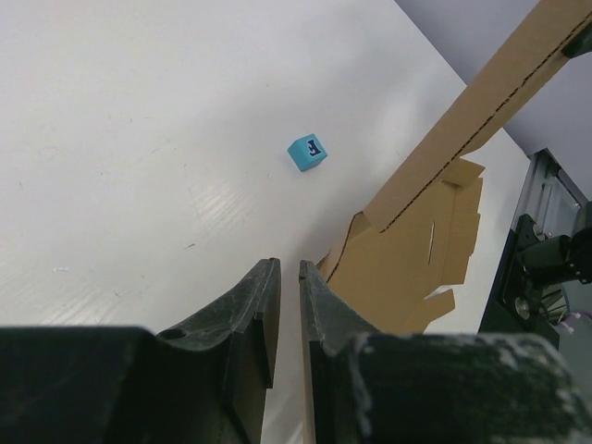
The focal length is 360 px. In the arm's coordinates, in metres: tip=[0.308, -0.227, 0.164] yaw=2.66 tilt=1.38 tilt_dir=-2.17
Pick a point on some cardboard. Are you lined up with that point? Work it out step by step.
Cardboard: at (408, 245)
Spot straight below the gripper: (193, 326)
Gap right in the image ≈ 0.215 m
Gap up in the image ≈ 0.104 m
Image right, in the arm's axes = (cos(yaw), sin(yaw)) = (cos(2.66), sin(2.66)) = (-0.886, 0.463)
Image up, in the arm's axes = (-sin(yaw), cos(yaw)) = (-0.463, -0.886)
Move = gap right * image right + gap up * image up = 0.215 * (-0.886, 0.463) + 0.104 * (-0.463, -0.886) = (-0.239, 0.007) m
New position = tip + move = (0.308, -0.227) + (-0.239, 0.007) = (0.069, -0.220) m
Length of the move = sqrt((-0.239)^2 + 0.007^2) = 0.239 m
Lined up (within 0.02 m)? 0.239 >= 0.02, so no
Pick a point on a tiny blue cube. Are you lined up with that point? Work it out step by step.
Tiny blue cube: at (307, 152)
Spot straight below the gripper: (193, 326)
Gap right in the image ≈ 0.087 m
Gap up in the image ≈ 0.181 m
Image right, in the arm's axes = (cos(yaw), sin(yaw)) = (cos(2.66), sin(2.66)) = (-0.886, 0.463)
Image up, in the arm's axes = (-sin(yaw), cos(yaw)) = (-0.463, -0.886)
Move = gap right * image right + gap up * image up = 0.087 * (-0.886, 0.463) + 0.181 * (-0.463, -0.886) = (-0.161, -0.120) m
New position = tip + move = (0.308, -0.227) + (-0.161, -0.120) = (0.147, -0.347) m
Length of the move = sqrt((-0.161)^2 + (-0.120)^2) = 0.201 m
Lined up (within 0.02 m)? 0.201 >= 0.02, so no
